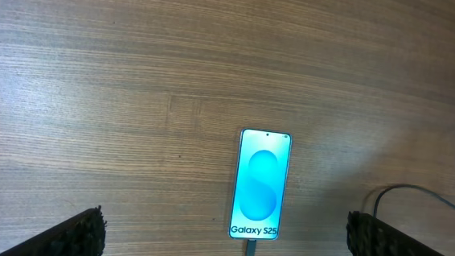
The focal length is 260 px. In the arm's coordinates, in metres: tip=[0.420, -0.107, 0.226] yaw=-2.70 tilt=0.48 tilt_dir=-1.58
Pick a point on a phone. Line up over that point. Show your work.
Phone: at (265, 145)
Going straight down, the gripper lands at: (187, 154)
Gap right in the picture ≈ 0.101 m
Gap up in the picture ≈ 0.012 m
Picture right, in the arm's axes = (cos(yaw), sin(yaw)) = (cos(-2.70), sin(-2.70)) = (-0.904, -0.427)
Picture up, in the arm's axes = (-sin(yaw), cos(yaw)) = (0.427, -0.904)
Move = gap right × picture right + gap up × picture up = 0.101 × (-0.904, -0.427) + 0.012 × (0.427, -0.904) = (-0.086, -0.054) m
Goal = tip + move = (0.420, -0.107) + (-0.086, -0.054) = (0.334, -0.161) m
Length of the move = √((-0.086)² + (-0.054)²) = 0.102 m
Already lined up (within 0.02 m)? 0.102 ≥ 0.02, so no
